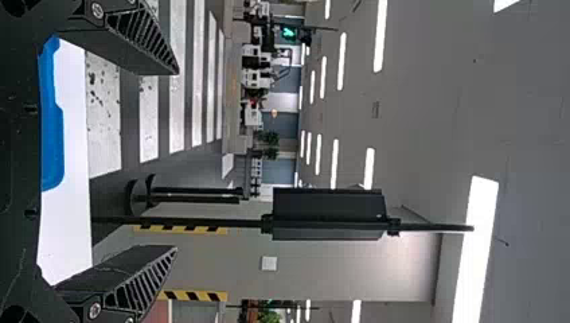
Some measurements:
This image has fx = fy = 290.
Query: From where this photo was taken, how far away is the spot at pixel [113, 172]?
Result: 6.7 ft.
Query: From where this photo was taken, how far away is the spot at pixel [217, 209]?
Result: 8.5 ft.
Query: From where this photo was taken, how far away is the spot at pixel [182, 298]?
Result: 8.1 ft.
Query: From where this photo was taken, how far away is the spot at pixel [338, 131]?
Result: 20.6 ft.
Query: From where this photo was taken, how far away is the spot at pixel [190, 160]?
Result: 12.7 ft.
